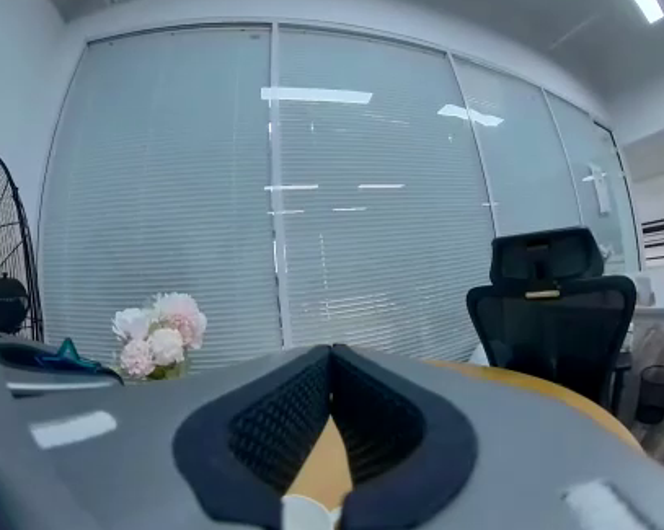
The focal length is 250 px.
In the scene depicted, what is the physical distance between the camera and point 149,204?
2.659 feet

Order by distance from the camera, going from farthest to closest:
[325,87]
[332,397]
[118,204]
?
[325,87]
[118,204]
[332,397]

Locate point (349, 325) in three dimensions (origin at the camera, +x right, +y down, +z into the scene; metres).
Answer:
(0.071, 0.241, 0.986)

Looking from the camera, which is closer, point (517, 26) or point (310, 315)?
point (310, 315)

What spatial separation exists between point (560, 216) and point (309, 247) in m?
1.790

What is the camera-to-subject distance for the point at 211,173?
867 millimetres

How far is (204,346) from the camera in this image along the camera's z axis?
0.859m

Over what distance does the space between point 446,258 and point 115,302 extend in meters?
1.408

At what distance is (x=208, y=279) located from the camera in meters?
0.867

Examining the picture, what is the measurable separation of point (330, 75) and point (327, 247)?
0.840 meters

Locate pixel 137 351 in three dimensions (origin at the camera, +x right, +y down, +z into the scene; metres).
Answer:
(-0.215, 0.105, 0.234)

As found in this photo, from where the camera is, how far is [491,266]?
29.58 inches

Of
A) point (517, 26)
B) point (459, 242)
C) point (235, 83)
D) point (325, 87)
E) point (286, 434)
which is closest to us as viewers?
point (286, 434)

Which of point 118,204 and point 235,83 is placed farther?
point 235,83

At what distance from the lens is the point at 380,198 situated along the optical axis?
1020mm

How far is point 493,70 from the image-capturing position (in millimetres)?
1279

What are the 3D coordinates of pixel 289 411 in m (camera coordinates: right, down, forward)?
(-0.014, 0.051, 0.080)

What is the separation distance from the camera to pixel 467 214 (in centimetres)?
113.4

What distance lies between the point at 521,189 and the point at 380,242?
1.050 m

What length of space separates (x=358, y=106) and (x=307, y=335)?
1.034 metres

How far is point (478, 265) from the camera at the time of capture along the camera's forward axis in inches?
45.09

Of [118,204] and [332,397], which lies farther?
[118,204]

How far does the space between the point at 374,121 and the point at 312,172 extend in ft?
1.352
